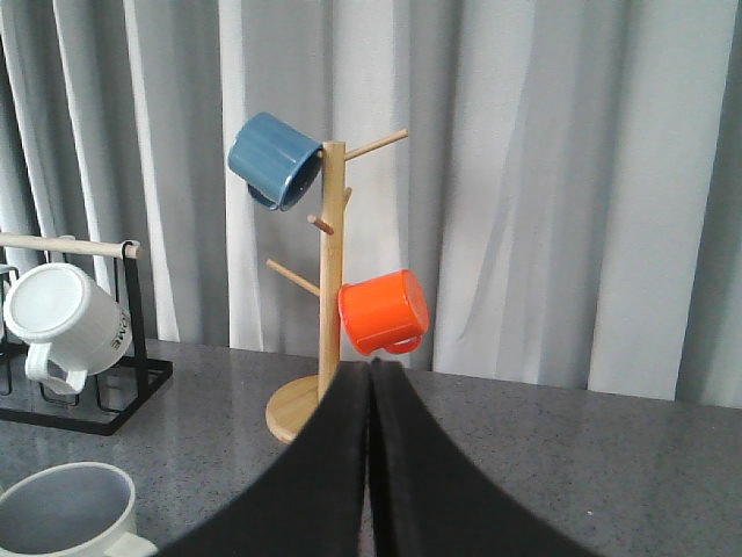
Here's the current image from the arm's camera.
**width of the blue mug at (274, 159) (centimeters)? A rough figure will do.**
8

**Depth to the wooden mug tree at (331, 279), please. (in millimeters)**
565

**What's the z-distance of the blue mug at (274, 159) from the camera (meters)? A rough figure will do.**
0.52

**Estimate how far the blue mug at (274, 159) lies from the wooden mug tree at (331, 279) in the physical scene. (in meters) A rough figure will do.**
0.13

